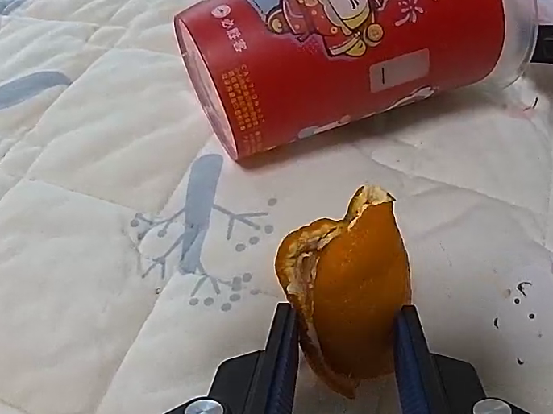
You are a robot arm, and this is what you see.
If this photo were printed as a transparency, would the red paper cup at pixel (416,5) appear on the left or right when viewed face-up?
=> right
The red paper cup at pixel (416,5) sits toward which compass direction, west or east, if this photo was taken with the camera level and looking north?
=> east
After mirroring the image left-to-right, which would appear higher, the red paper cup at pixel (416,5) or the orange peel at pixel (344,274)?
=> the red paper cup
